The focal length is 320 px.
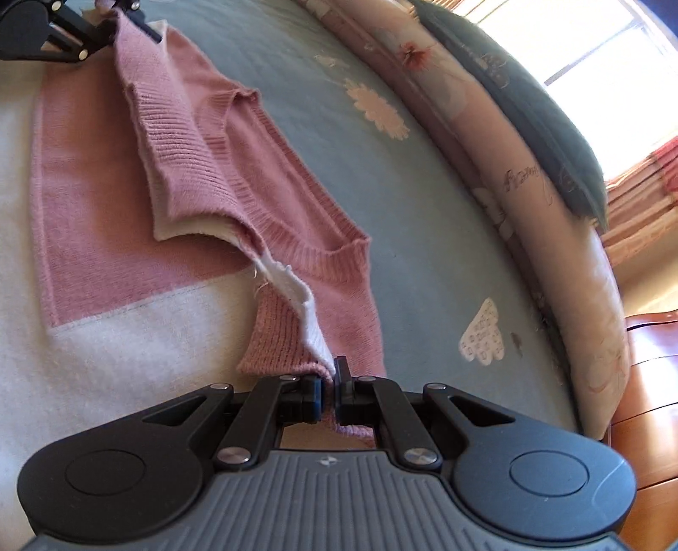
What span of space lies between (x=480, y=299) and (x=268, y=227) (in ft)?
0.95

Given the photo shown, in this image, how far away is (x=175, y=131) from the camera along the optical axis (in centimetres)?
13.3

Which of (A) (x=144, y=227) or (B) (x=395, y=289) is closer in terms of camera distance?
(A) (x=144, y=227)

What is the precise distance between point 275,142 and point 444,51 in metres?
0.54

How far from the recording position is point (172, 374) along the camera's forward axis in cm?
12.2

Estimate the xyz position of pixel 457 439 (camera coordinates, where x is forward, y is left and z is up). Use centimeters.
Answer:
(6.6, -3.1, -3.5)

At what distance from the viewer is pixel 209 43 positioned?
27.6 centimetres

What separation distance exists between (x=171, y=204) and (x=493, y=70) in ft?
2.30

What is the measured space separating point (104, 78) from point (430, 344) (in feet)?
1.14

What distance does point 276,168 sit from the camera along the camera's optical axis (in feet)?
0.77

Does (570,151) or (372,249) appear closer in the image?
(372,249)

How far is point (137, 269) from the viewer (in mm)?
131

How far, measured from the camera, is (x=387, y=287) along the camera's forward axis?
0.855 ft

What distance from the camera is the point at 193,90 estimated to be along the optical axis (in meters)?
0.22

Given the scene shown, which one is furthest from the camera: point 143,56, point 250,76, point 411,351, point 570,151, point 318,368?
point 570,151

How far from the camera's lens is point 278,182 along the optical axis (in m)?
0.23

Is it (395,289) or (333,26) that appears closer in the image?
(395,289)

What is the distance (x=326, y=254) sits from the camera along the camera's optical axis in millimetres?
219

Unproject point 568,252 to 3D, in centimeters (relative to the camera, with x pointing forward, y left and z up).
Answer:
(45.8, -44.1, 7.3)

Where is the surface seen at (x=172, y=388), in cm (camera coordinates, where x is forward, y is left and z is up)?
(11.9, 6.7, -4.1)

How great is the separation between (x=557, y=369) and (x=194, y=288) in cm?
63.3

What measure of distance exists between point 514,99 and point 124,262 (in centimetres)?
70.1

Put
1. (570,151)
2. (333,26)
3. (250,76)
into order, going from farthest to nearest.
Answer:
(333,26), (570,151), (250,76)
